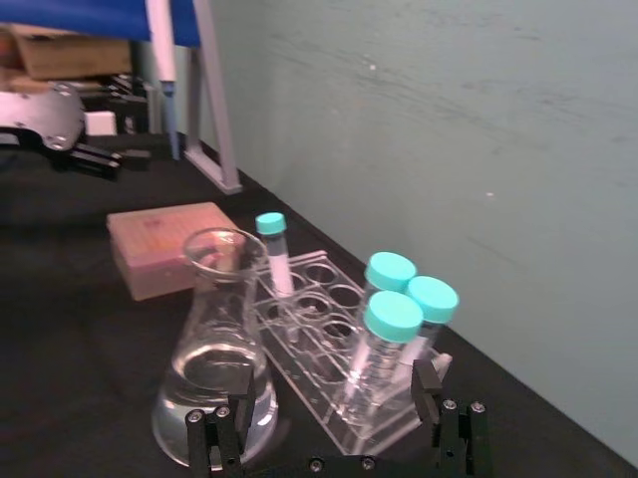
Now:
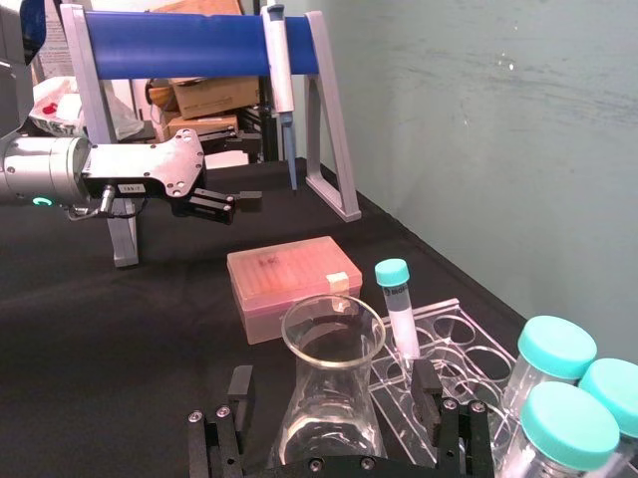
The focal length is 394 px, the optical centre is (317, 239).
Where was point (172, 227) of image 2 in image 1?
[37, 192]
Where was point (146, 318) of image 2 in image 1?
[13, 280]
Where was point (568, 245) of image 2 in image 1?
[413, 221]
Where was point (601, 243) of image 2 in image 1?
[435, 219]
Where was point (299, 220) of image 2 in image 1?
[179, 191]
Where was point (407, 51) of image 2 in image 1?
[284, 39]
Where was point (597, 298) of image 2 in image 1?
[432, 263]
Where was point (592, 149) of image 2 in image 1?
[430, 143]
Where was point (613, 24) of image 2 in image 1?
[444, 44]
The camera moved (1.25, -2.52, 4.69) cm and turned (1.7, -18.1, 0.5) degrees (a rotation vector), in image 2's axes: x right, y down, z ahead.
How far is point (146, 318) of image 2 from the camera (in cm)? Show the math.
Match in image 1: (13, 280)
Lens distortion: small
With the camera's turn undone = (13, 280) rotated by (-1.7, 18.1, -0.5) degrees = (177, 286)
Parallax in y = 286 - 318 = -32 px
Pixels from centre = 286 - 239 = 47 px
Depth = (focal length · move down - pixels from centre · move ahead) / parallax = (394 · (-2.52) - 47 · 4.69) / (-32) = (-992.88 - 220.43) / (-32) = -1213.31 / (-32) = 37.9 cm
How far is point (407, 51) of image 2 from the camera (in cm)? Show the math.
Match in image 1: (284, 39)
Lens distortion: small
With the camera's turn undone = (284, 39) rotated by (-1.7, 18.1, -0.5) degrees = (408, 49)
Parallax in y = 49 - 51 = -2 px, too small to triangulate
Depth ≈ 87.1 cm
